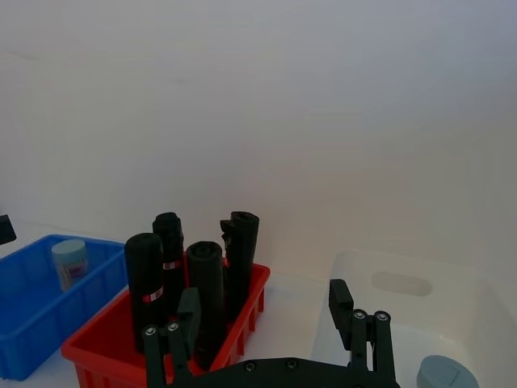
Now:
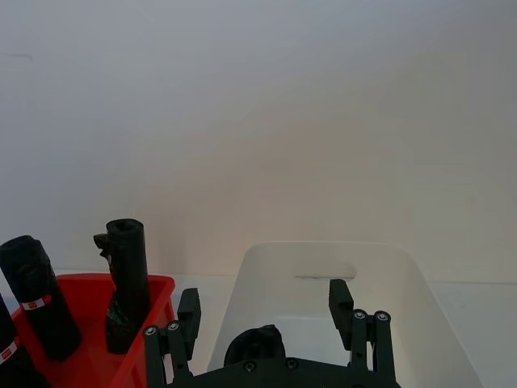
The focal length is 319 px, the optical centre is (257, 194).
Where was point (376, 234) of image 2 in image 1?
[449, 262]
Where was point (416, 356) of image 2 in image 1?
[484, 369]
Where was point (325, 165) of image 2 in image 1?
[411, 193]
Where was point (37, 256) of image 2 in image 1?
[178, 229]
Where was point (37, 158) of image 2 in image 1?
[170, 157]
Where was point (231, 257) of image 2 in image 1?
[311, 262]
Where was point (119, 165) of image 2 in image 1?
[233, 171]
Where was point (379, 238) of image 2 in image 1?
[452, 266]
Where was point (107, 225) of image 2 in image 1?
[232, 213]
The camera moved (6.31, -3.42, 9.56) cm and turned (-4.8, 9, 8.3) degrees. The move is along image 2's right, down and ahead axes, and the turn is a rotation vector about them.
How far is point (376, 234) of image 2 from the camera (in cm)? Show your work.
In image 1: (449, 262)
Lens distortion: small
Corrected for the turn = (449, 262) rotated by (4.8, -9, -8.3) degrees = (390, 208)
Shift in y = 208 - 234 = -26 px
Pixels from centre = 208 - 194 = 14 px
Depth = (focal length · move down - pixels from centre · move ahead) / shift = (319 · (-3.42) - 14 · 9.56) / (-26) = (-1090.98 - 133.84) / (-26) = -1224.82 / (-26) = 47.1 cm
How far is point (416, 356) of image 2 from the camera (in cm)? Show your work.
In image 1: (484, 369)
Lens distortion: small
Corrected for the turn = (484, 369) rotated by (4.8, -9, -8.3) degrees = (427, 295)
Shift in y = 295 - 356 = -61 px
Pixels from centre = 295 - 194 = 101 px
Depth = (focal length · move down - pixels from centre · move ahead) / shift = (319 · (-3.42) - 101 · 9.56) / (-61) = (-1090.98 - 965.56) / (-61) = -2056.54 / (-61) = 33.7 cm
